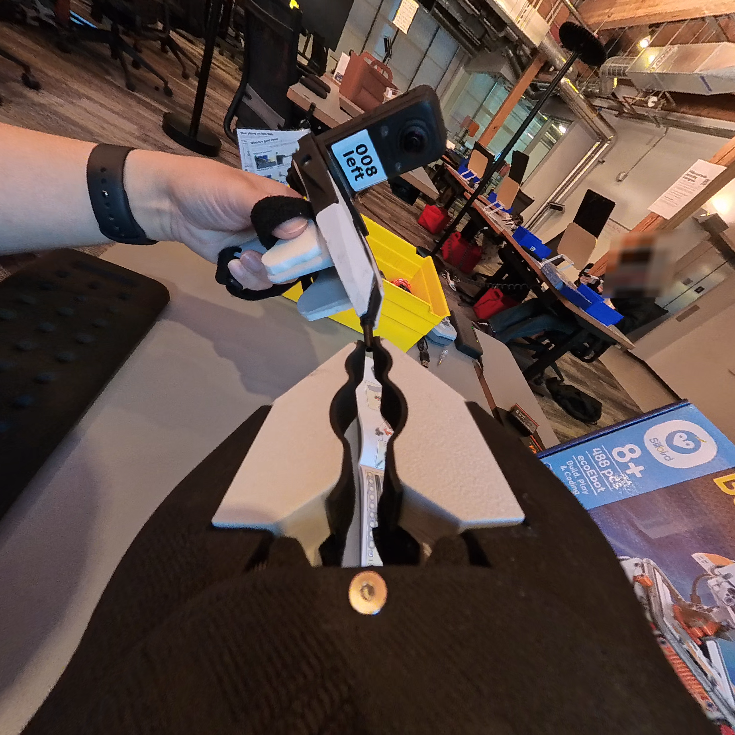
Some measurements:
Is the point at (704, 655) less than 0.1 meters out from the lens? Reply YES or NO. -> NO
What's the z-distance of the black mat located at (53, 338) from the camera in m? Leave out the unit. -> 0.244
does the point at (561, 327) sit further than 3.4 meters away from the lens
Reply YES or NO. -> NO
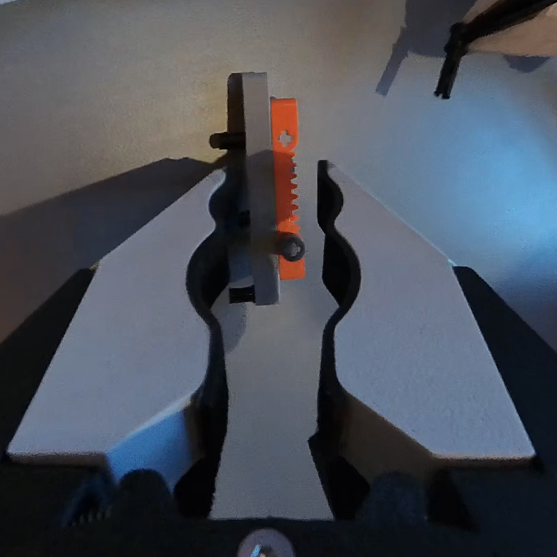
Is the desk located at (11, 136) less than 0.21 meters out from the lens? Reply YES or NO. -> YES
What's the z-distance of the orange toothed rack located at (288, 193) from the camera in m? Leave out the unit. -> 0.147
does the point at (132, 463) sit further than 0.048 meters away from the lens
Reply YES or NO. -> YES
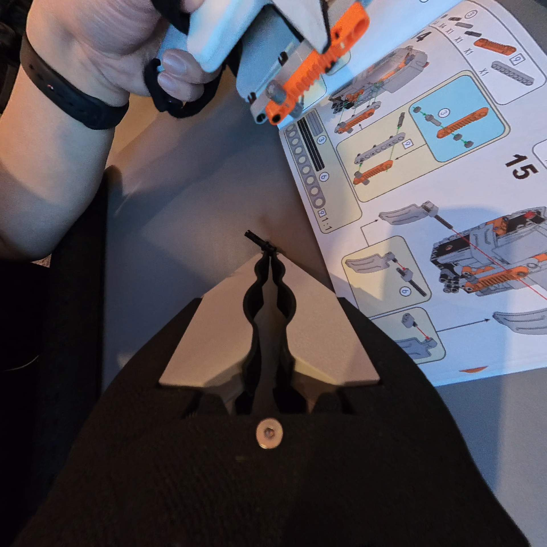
Is the open instruction booklet located at (444, 207) less than 0.3 meters out from the lens? Reply YES or NO. -> YES
What's the z-distance of the grey worktop located at (183, 207) from the camera in m? Leave out the unit. -> 0.214
does the small black pin located at (259, 241) sit further than 0.3 meters away from the lens
Reply YES or NO. -> NO
